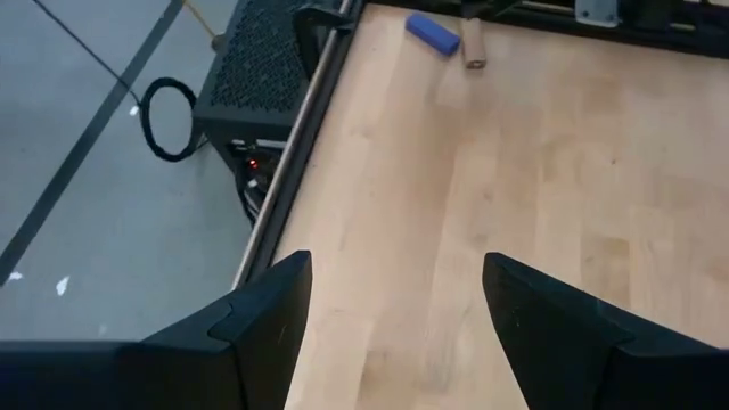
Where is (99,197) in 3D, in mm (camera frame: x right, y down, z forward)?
(-1000, -41, 1363)

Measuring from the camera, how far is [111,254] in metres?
1.27

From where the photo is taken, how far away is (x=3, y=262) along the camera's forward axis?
1264 millimetres

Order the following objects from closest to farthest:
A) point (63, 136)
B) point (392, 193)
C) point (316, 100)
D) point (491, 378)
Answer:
point (491, 378) → point (392, 193) → point (316, 100) → point (63, 136)

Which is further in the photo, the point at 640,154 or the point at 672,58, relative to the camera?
the point at 672,58

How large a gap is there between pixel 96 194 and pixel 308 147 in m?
1.34

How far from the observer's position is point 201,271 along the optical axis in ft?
4.07

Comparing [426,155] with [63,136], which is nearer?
[426,155]

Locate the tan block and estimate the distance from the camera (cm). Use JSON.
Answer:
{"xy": [475, 51], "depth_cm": 46.8}

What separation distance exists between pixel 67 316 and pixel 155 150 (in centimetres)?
60.6

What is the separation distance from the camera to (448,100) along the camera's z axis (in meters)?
0.45

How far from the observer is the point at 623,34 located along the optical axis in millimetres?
479

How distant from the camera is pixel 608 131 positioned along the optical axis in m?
0.43

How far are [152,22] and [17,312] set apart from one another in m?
1.34

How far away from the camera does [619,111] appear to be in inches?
17.39

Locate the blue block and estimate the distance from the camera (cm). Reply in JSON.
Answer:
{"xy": [433, 33], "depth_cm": 47.9}

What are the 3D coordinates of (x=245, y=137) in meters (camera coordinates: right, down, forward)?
(-0.279, -0.163, 0.841)

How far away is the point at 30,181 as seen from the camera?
1.39 metres

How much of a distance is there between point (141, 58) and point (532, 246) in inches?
73.62
